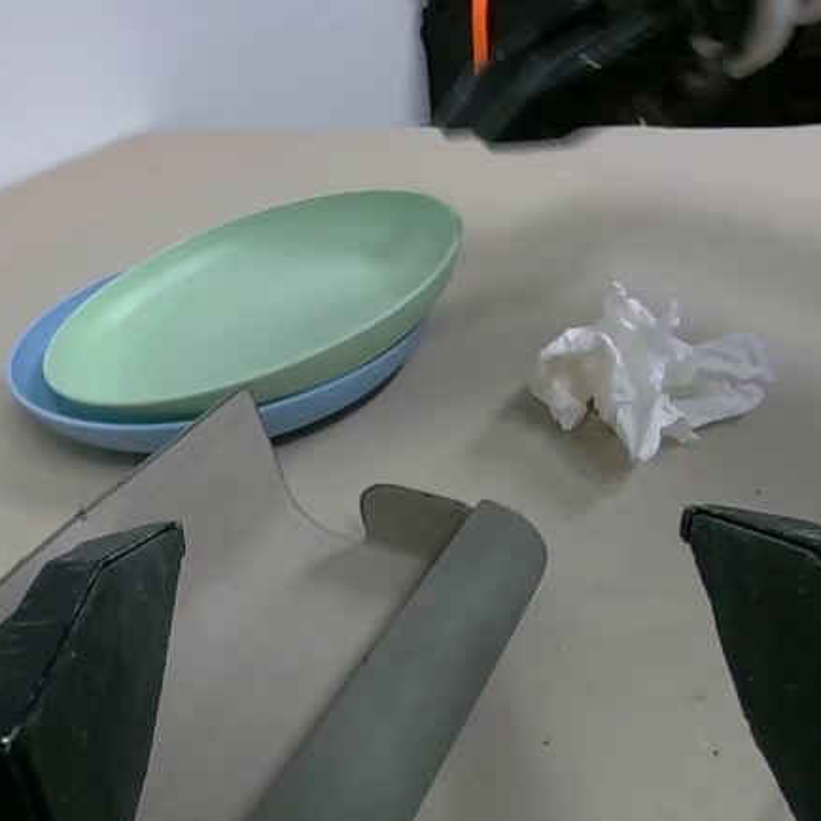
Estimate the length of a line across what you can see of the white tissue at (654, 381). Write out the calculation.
Real span ≈ 6.6 cm
Edge pixels: (556, 340), (735, 415)
Apparent span = √((735 − 556)² + (415 − 340)²) = 194 px
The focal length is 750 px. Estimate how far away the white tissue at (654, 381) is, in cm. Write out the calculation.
Distance from the camera = focal length × real span ÷ apparent span = 750 × 6.6 ÷ 194 = 25.5 cm
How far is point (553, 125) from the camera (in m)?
0.260
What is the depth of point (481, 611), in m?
0.169
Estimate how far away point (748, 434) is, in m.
0.246
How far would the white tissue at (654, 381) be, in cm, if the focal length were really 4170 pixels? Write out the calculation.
Distance from the camera = focal length × real span ÷ apparent span = 4170 × 6.6 ÷ 194 = 141.9 cm
